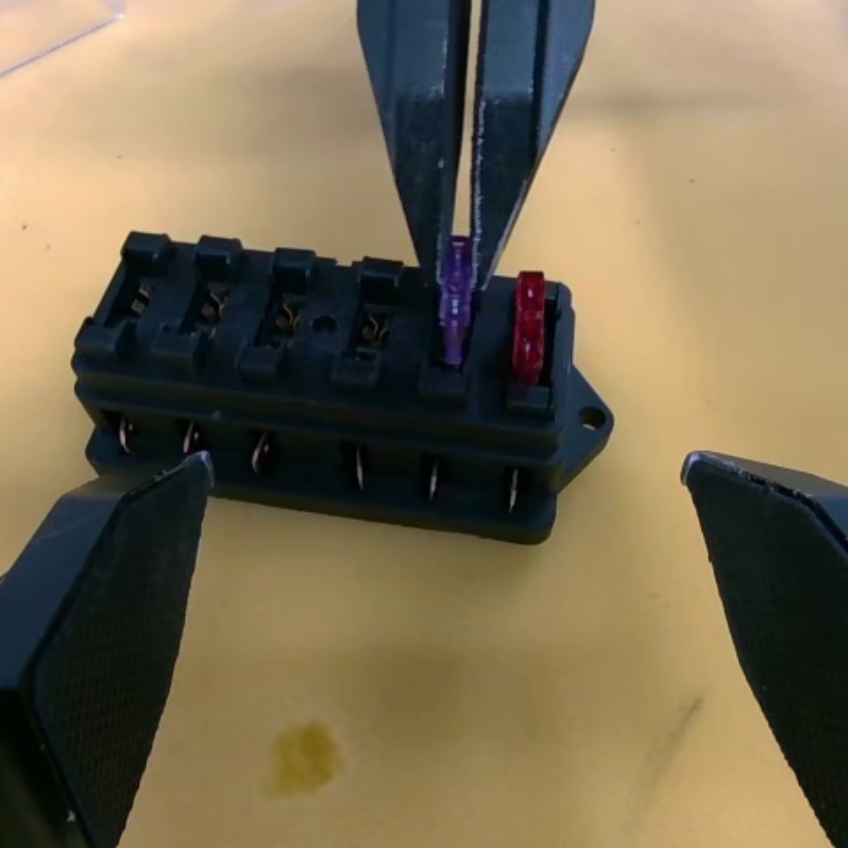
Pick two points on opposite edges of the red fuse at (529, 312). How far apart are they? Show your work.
Actual span: about 2.0 cm
Endpoints: (529, 271), (529, 384)
Span in the image = 384 - 271 = 113 px
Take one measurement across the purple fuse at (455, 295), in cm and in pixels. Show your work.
Actual span: about 2.1 cm
Endpoints: (452, 364), (459, 236)
Span in the image = sqrt((459 - 452)^2 + (364 - 236)^2) = 128 px
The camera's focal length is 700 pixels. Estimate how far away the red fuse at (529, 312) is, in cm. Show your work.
Distance = focal length * actual span / span in the image = 700 * 2.0 / 113 = 12.4 cm
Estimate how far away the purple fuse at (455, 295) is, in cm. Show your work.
Distance = focal length * actual span / span in the image = 700 * 2.1 / 128 = 11.5 cm
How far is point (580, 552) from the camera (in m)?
0.13
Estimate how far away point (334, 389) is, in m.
0.12
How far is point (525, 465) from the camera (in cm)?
12.0
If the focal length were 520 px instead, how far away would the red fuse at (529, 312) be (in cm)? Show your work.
Distance = focal length * actual span / span in the image = 520 * 2.0 / 113 = 9.2 cm
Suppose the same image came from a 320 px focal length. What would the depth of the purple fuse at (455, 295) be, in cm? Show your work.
Distance = focal length * actual span / span in the image = 320 * 2.1 / 128 = 5.2 cm
